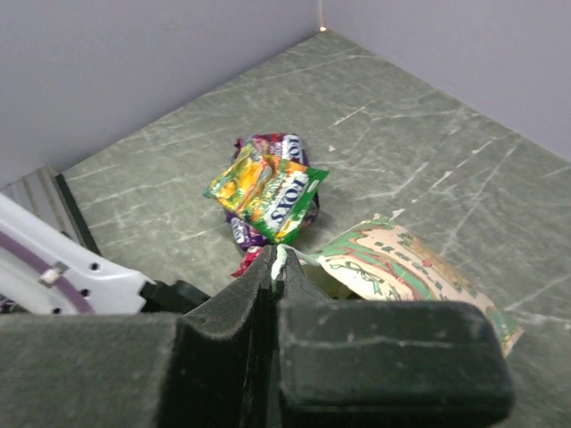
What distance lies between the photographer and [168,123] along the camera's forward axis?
0.75 meters

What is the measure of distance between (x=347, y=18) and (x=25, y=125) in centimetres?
71.2

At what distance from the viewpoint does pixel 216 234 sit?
58.3cm

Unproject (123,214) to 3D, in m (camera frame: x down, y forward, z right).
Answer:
(0.001, 0.632, -0.288)

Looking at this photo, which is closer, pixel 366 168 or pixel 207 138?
pixel 366 168

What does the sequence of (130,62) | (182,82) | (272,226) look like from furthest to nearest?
(182,82)
(130,62)
(272,226)

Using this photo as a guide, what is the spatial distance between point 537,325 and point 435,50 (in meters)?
0.52

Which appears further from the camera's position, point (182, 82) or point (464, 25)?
point (182, 82)

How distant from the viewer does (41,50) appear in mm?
592

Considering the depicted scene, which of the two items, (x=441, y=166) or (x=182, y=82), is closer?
(x=441, y=166)

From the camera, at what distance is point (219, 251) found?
564 mm

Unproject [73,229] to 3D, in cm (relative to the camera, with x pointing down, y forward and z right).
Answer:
(2.8, 62.2, -37.2)

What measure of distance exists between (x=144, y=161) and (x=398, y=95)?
529 millimetres

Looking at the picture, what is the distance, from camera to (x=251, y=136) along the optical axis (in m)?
0.65

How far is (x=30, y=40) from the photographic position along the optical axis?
57.4cm

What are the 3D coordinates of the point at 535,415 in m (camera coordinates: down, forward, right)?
(0.229, 0.393, 0.283)

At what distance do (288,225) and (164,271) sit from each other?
0.691 feet

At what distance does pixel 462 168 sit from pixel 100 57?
0.68 metres

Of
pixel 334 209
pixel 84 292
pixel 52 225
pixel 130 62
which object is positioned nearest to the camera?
pixel 84 292

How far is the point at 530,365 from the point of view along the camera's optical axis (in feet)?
1.38

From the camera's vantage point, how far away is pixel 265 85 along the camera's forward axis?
785 millimetres

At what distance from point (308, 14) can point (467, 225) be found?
2.143 ft

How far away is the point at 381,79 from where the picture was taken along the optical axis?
748mm
